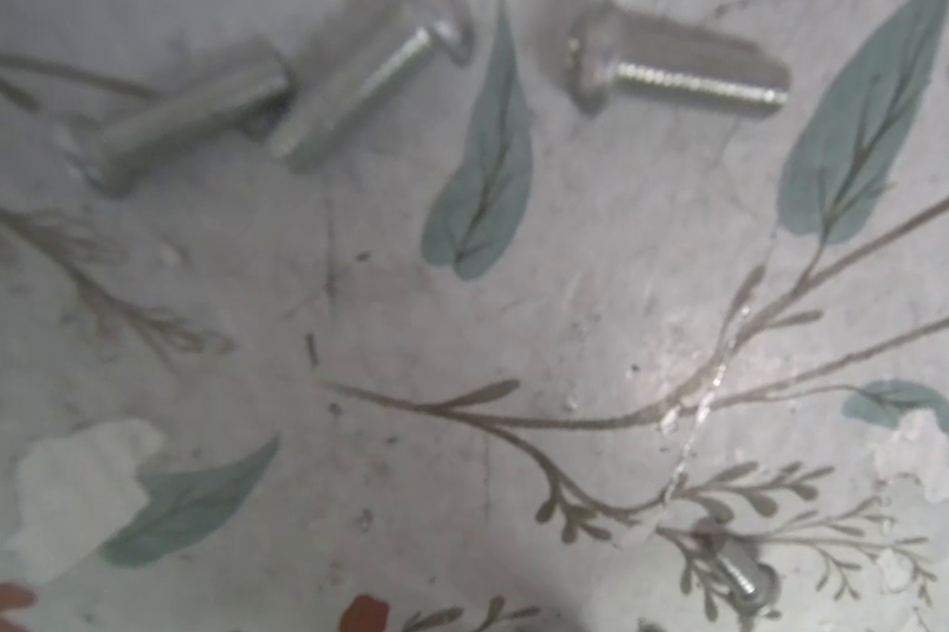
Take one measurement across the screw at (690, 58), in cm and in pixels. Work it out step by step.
Actual size ≈ 2.4 cm
Opposite edges: (569, 56), (776, 60)
Size in the image = √((776 - 569)² + (60 - 56)²) = 207 px
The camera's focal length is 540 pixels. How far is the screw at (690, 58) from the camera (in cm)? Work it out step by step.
Distance = focal length × actual size / size in the image = 540 × 2.4 / 207 = 6.3 cm
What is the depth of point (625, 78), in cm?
6.0
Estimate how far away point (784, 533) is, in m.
0.093
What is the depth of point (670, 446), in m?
0.082
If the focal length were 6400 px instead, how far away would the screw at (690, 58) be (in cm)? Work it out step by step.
Distance = focal length × actual size / size in the image = 6400 × 2.4 / 207 = 74.2 cm
